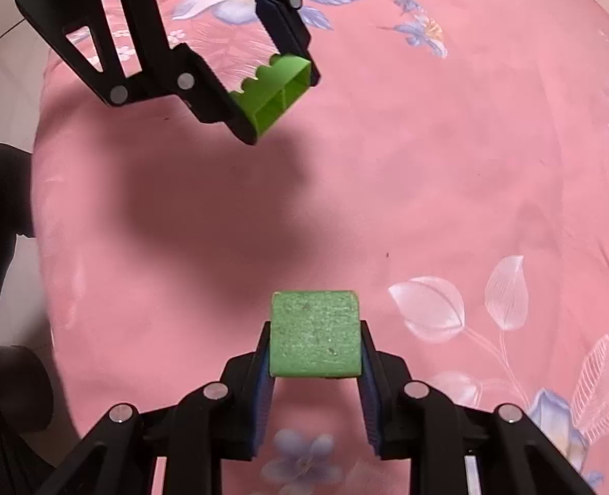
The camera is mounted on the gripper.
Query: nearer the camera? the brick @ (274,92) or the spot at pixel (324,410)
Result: brick @ (274,92)
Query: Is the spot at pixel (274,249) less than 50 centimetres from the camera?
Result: Yes
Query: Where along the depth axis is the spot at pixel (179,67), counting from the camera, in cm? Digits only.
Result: 10.3
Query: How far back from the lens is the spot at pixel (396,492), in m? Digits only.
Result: 0.155
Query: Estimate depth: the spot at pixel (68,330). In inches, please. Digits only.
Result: 6.1
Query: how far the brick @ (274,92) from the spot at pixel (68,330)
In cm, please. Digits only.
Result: 18.6
